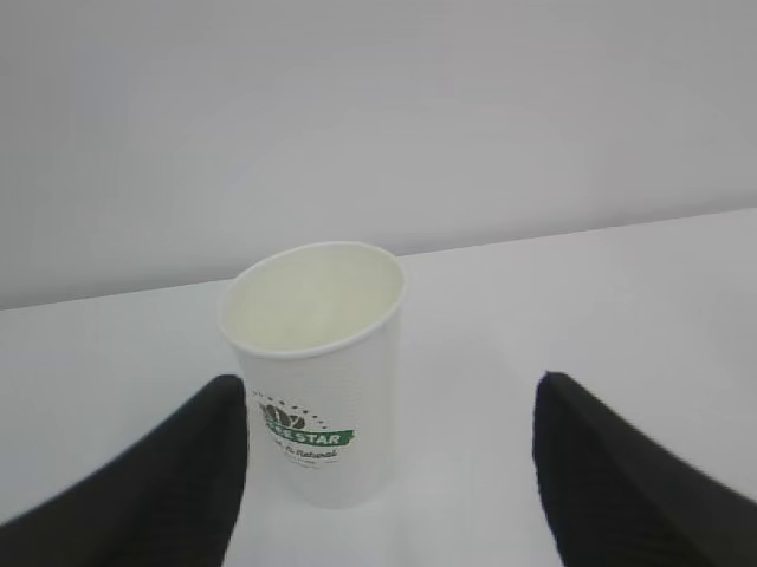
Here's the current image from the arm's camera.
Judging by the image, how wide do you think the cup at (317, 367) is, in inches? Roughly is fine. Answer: 3 in
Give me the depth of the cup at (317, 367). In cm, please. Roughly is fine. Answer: 23 cm
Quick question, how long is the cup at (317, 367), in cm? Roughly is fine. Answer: 13 cm
